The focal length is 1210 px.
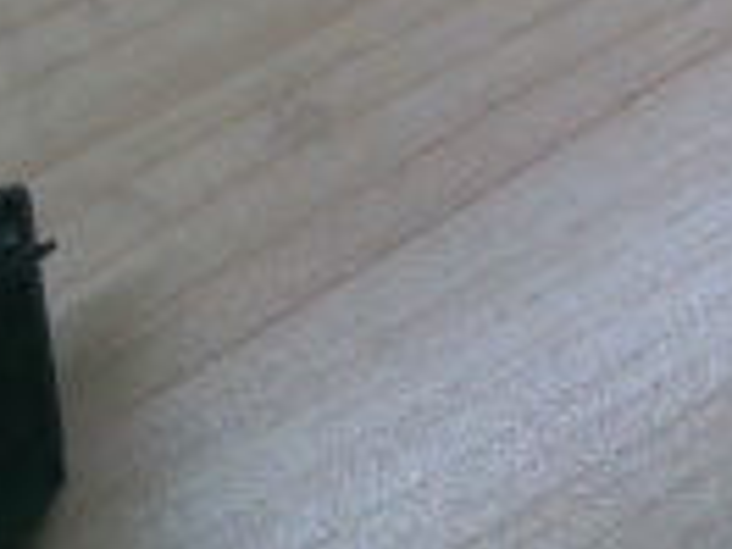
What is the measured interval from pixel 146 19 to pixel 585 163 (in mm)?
44

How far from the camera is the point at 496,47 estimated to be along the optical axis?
0.111 m

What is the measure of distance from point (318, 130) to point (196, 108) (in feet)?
0.038

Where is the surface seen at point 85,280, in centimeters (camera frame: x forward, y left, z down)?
(10.8, 2.4, 0.0)

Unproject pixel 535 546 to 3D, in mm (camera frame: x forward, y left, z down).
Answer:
(95, -13, 21)

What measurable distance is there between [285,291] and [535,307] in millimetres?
21

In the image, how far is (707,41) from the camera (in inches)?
4.27

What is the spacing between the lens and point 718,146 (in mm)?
105

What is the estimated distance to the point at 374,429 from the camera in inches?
3.92

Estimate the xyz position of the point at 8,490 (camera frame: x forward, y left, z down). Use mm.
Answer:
(86, 24, 14)

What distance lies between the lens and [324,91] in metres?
0.112

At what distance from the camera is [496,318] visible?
10.2 centimetres

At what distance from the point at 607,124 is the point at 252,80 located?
0.109ft

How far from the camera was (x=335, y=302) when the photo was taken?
104 mm

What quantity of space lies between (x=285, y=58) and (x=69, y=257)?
2.6 centimetres

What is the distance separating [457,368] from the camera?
0.330 feet

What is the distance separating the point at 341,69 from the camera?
0.112 meters

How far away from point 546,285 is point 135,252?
36 millimetres
